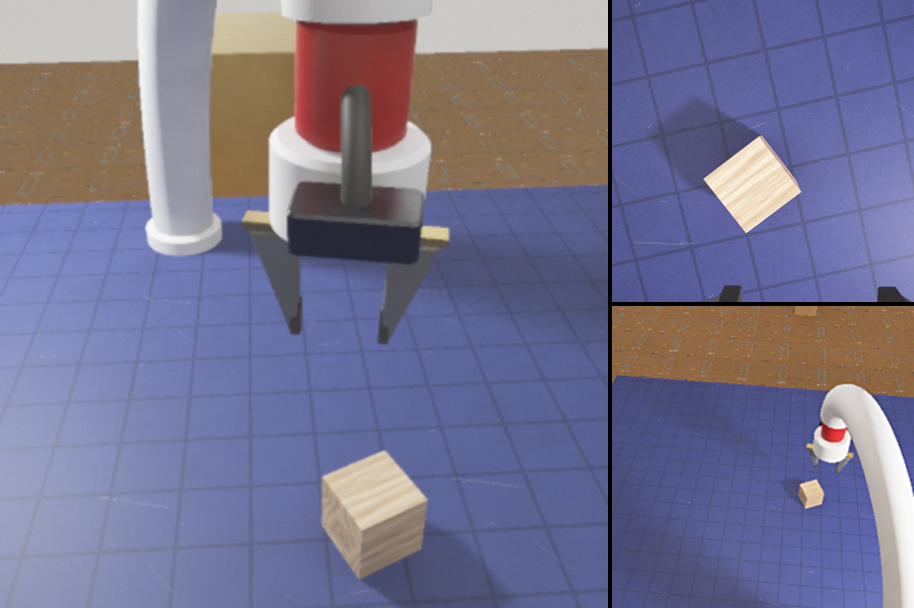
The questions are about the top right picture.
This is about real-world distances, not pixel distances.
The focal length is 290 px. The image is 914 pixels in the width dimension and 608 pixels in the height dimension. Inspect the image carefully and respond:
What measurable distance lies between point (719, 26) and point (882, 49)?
14.7 cm

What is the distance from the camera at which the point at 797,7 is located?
0.255m

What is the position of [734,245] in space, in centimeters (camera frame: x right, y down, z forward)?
(-2.7, 8.9, 27.3)

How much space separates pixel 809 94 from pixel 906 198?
0.439ft

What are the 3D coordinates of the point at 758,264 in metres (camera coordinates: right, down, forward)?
(-0.004, 0.107, 0.274)

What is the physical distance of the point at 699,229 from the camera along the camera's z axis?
0.274 metres

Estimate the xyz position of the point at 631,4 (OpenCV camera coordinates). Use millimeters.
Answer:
(-116, -130, 260)

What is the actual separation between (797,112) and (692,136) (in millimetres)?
98

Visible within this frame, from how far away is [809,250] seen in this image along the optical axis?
0.271 m

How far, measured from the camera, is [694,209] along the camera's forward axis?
272mm

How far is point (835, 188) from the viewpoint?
0.266 m

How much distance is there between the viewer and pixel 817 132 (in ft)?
0.862

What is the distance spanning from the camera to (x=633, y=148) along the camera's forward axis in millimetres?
270

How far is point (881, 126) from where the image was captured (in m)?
0.260

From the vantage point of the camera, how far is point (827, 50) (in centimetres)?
25.7

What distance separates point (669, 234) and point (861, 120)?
20.8 centimetres

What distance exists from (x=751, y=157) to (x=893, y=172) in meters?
0.140
